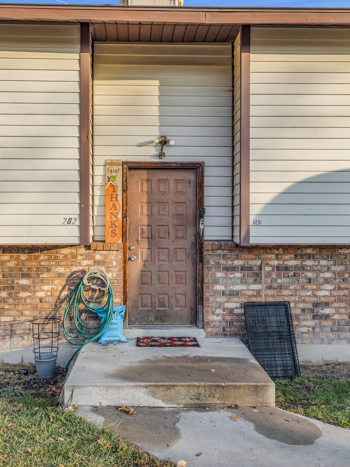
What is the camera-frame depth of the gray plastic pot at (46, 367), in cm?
480.1
